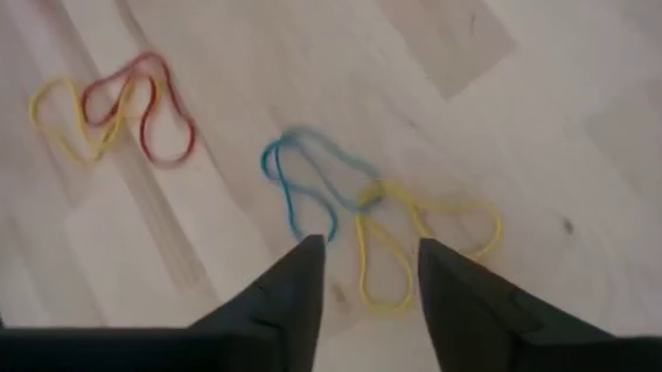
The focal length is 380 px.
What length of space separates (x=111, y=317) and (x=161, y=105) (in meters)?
0.16

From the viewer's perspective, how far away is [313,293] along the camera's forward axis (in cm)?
8.1

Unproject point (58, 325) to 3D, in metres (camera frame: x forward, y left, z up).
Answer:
(0.290, 0.206, -0.106)

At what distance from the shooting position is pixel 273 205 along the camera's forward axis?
0.24 m

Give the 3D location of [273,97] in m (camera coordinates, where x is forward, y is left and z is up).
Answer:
(0.244, 0.036, 0.057)

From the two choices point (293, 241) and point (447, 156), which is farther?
point (293, 241)

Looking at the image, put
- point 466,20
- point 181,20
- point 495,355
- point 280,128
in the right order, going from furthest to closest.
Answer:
point 181,20
point 280,128
point 466,20
point 495,355

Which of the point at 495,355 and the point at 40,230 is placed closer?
the point at 495,355

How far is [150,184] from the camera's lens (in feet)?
0.89

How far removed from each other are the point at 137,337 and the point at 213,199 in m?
0.23

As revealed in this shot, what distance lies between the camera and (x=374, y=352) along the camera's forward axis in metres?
0.22

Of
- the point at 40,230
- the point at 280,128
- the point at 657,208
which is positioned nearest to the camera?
the point at 657,208

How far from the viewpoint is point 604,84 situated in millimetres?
190

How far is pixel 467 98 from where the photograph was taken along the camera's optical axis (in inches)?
8.24

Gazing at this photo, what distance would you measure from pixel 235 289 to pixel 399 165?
132 mm

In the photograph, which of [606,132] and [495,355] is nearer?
[495,355]

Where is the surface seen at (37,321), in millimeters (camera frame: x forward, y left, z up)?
(296, 227, -105)

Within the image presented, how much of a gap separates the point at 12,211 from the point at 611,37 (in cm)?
42.9

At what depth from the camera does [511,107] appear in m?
0.20

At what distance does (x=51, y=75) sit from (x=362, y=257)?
282mm

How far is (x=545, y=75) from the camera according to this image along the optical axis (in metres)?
0.20

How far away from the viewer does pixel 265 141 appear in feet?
0.80

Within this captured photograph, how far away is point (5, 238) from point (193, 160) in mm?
186
